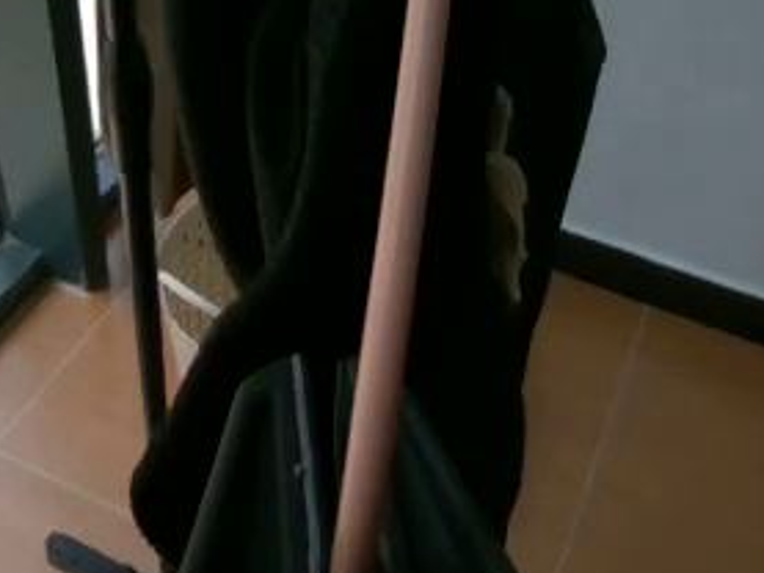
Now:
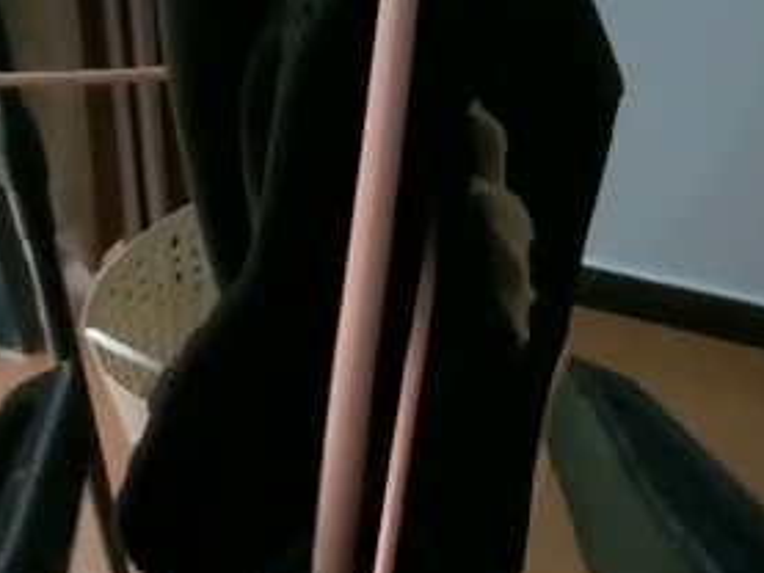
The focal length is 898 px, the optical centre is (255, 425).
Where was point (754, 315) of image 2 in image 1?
out of view
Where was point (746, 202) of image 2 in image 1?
out of view
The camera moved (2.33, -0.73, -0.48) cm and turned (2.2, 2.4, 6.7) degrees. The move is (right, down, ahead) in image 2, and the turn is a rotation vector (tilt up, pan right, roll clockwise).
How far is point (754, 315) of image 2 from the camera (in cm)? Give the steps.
Same point in image 1: out of view, so can't triangulate
Depth ≈ 151.8 cm
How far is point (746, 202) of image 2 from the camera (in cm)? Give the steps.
Same point in image 1: out of view, so can't triangulate
Depth ≈ 139.9 cm
